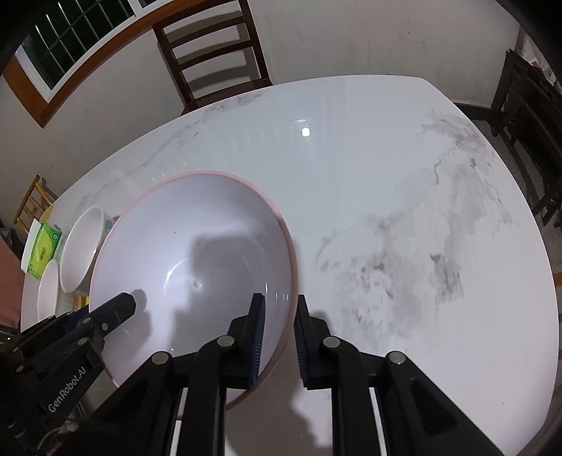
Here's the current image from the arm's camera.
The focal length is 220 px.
The camera depth at point (191, 231) is one hundred sixty-seven millimetres.
Along the camera's viewing axis, point (116, 317) is one hundred twelve millimetres out.
Comparing point (275, 68) and point (435, 350), the smaller distance from the camera belongs to point (435, 350).
The camera is separated from point (443, 231) by one hundred sixty-two millimetres.
